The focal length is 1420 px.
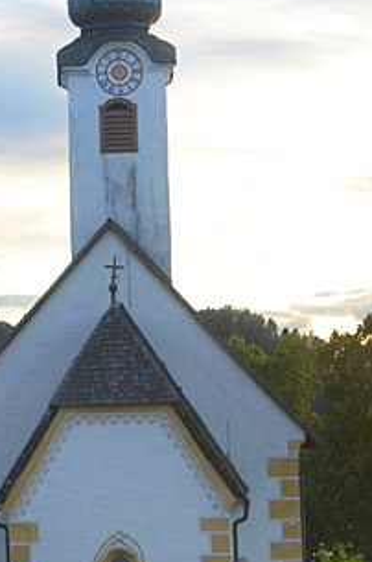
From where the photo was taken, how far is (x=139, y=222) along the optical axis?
82.1 feet

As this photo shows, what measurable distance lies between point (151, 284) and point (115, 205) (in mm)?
4356

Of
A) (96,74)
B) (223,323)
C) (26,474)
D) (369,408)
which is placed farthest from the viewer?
(223,323)

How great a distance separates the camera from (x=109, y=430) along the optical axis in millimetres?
18263

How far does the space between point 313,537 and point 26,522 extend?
26873 millimetres

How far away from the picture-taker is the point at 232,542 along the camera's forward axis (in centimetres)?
1870

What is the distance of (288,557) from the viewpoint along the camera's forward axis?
2007cm

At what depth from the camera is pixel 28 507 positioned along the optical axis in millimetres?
18161

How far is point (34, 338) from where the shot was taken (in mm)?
21049

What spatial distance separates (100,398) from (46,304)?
10.8 feet

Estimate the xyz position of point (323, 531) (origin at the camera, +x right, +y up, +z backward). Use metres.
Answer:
(4.12, -7.54, -43.51)

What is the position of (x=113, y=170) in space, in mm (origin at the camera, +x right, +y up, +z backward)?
(-1289, 1960, -25048)

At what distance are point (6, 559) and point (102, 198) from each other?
24.7 feet

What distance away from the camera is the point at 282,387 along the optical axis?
45480 millimetres

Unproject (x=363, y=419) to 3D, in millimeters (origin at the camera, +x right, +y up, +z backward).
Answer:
(5352, -4161, -43532)

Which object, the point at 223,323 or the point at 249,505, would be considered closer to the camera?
the point at 249,505

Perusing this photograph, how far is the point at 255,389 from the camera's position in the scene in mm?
20679

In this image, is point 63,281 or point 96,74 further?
point 96,74

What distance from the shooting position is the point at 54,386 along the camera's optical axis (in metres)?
20.8

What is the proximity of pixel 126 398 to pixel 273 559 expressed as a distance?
3.65 meters

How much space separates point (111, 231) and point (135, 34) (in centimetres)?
591

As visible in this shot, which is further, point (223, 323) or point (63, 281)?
point (223, 323)

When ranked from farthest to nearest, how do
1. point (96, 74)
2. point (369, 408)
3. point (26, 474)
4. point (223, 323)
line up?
point (223, 323) > point (369, 408) > point (96, 74) > point (26, 474)
